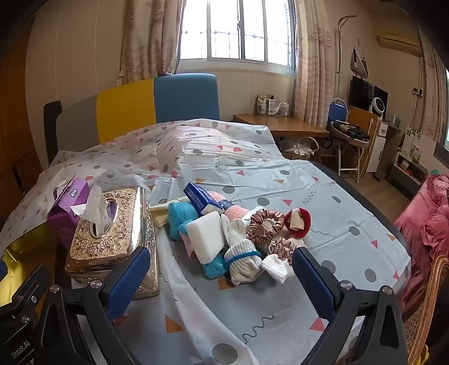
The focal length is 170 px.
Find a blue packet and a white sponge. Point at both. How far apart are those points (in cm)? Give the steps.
Blue packet: pixel (204, 204), depth ≈ 29.3 cm
White sponge: pixel (204, 231), depth ≈ 22.3 cm
Difference in the image plane ≈ 3.2 cm
Depth difference = 29.3 − 22.3 = 7.0 cm
Distance = √(difference in the image plane² + depth difference²) = √(3.2² + 7.0²) = 7.7 cm
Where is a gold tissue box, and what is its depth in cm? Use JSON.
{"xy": [92, 256], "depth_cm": 15.4}
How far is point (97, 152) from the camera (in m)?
0.704
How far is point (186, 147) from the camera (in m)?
0.533
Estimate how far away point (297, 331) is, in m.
0.163
